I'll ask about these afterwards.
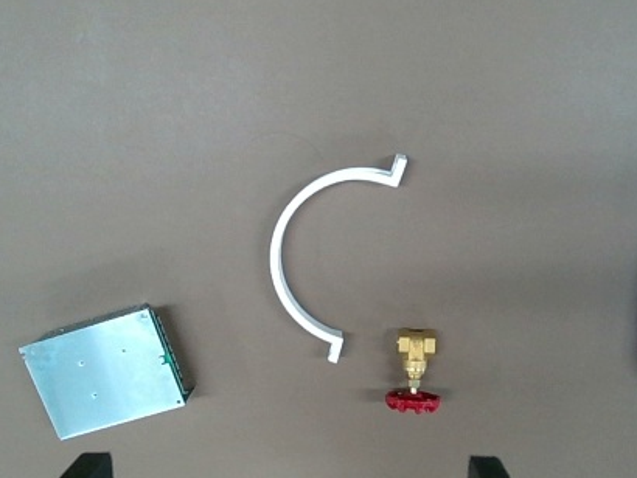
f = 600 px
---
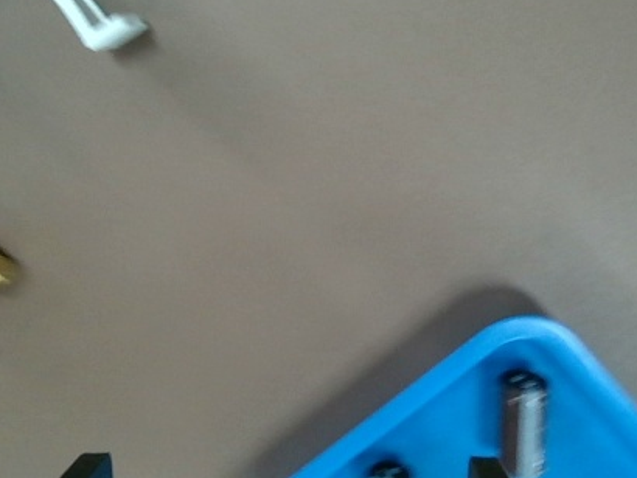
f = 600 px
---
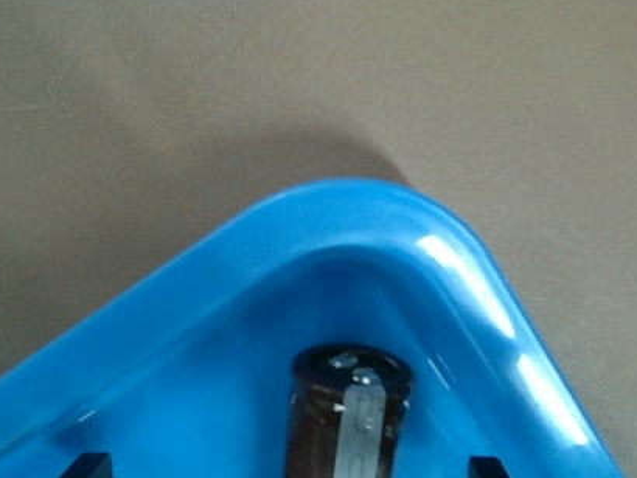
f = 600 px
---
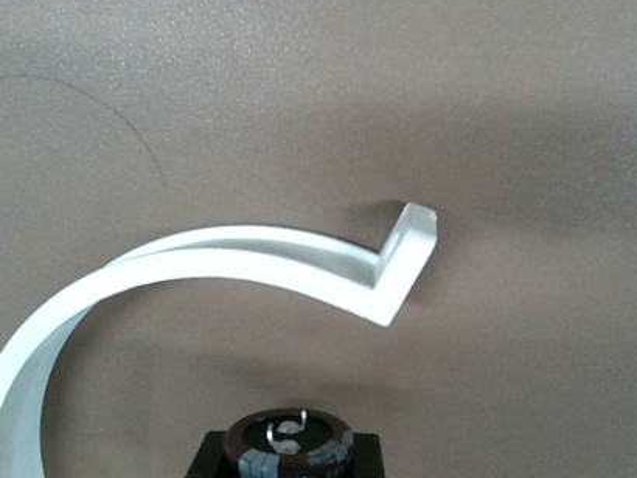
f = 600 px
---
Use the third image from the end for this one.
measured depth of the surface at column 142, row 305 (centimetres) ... 37.8
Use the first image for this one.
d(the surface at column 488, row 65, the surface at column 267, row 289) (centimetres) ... 28.3
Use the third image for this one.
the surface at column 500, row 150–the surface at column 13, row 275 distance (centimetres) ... 12.7
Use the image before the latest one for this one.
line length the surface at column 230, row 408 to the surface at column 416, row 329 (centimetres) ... 5.4
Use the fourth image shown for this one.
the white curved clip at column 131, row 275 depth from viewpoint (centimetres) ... 15.0
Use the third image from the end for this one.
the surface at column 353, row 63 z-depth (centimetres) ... 33.2
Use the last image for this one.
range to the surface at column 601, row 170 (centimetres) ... 15.4
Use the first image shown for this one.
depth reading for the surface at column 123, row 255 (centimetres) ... 57.1
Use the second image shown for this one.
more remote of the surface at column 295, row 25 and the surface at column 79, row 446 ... surface at column 79, row 446
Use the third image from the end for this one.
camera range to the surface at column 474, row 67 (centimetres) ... 32.8
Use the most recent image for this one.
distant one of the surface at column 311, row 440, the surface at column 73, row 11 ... surface at column 73, row 11
